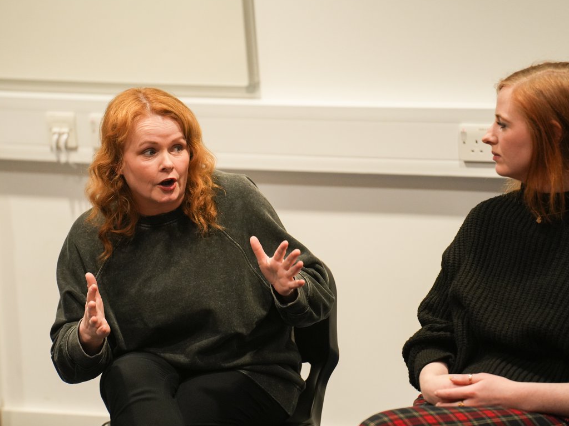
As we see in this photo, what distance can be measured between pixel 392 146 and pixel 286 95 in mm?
454

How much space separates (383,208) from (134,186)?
160 centimetres

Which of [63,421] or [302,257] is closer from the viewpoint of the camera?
[302,257]

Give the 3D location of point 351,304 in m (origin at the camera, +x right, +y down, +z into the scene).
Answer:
(0.24, 0.33, 5.81)

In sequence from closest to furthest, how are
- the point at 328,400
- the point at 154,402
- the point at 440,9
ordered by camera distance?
the point at 154,402
the point at 440,9
the point at 328,400

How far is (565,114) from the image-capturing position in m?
3.55

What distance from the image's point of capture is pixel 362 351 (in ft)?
19.3

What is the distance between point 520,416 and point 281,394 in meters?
0.90

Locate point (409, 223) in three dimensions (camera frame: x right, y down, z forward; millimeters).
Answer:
(431, 37, 5552)

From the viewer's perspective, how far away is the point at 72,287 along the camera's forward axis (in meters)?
4.13

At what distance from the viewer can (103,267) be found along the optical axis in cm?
419

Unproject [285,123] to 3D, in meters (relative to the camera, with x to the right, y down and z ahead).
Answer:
(0.00, -0.31, 5.48)

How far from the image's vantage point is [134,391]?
382cm

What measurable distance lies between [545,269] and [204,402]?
36.0 inches

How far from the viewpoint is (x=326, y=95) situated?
545 cm

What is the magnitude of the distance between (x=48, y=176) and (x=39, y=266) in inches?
15.5

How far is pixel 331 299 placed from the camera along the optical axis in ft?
13.6

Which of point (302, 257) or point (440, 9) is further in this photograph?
point (440, 9)

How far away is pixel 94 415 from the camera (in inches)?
252

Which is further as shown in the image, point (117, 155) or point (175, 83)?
point (175, 83)

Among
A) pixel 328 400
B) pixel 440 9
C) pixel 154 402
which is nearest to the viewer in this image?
pixel 154 402

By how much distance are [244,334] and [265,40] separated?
1.64 m

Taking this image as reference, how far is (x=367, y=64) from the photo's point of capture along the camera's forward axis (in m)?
5.31
